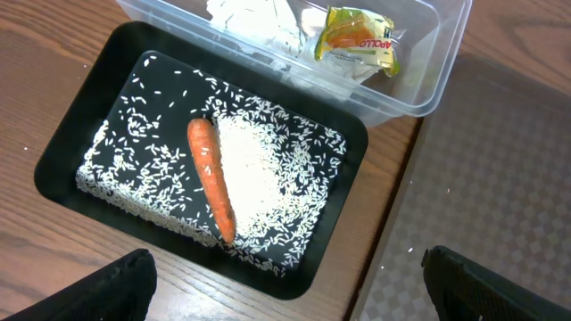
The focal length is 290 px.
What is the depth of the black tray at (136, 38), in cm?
27.9
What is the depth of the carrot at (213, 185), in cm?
28.8
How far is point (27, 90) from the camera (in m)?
0.31
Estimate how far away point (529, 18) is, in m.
0.36
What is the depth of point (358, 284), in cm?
30.7
